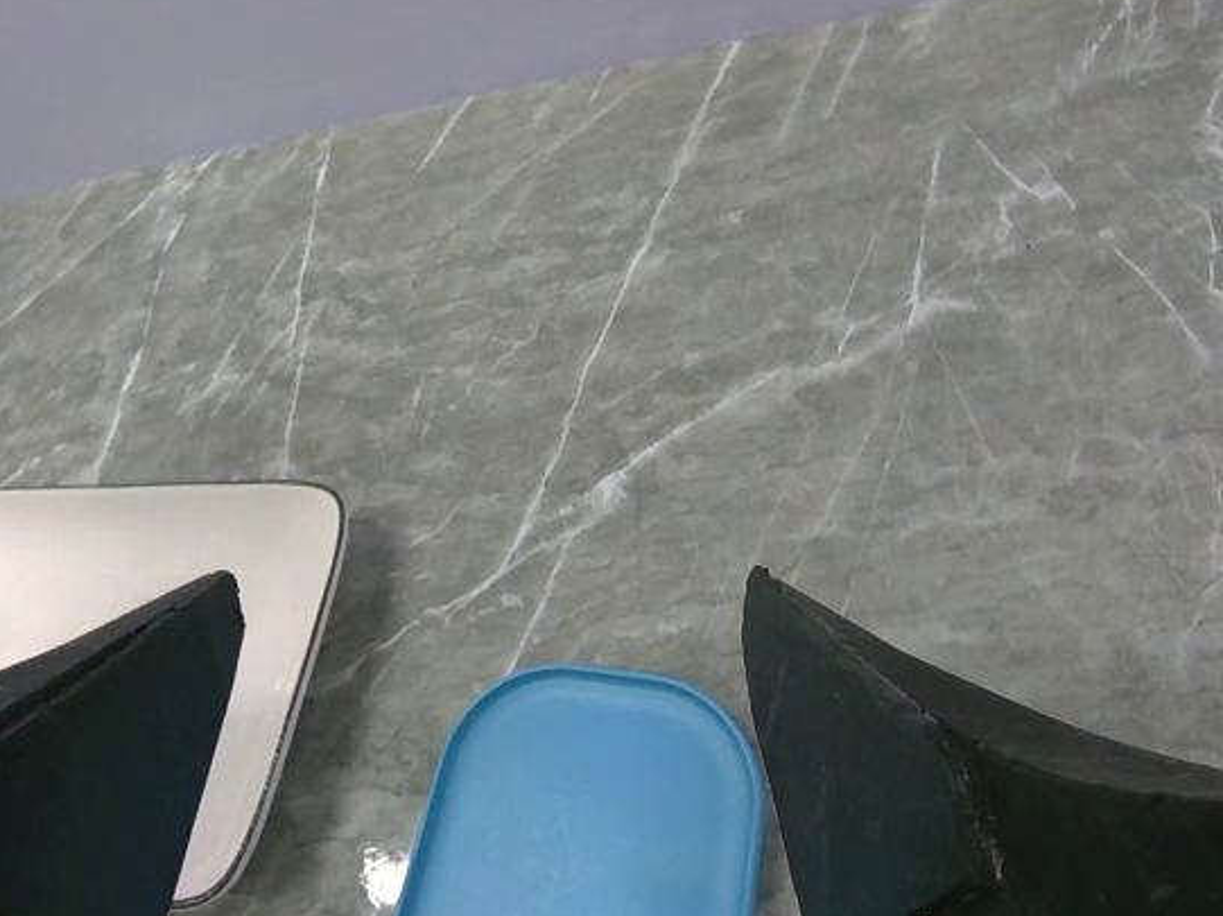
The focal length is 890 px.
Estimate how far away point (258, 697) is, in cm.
31.1
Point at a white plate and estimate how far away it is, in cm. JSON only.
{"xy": [14, 571], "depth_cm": 40.0}
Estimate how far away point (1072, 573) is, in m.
0.27
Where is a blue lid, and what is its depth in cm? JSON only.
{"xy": [577, 899], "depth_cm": 25.4}
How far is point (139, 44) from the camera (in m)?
0.52
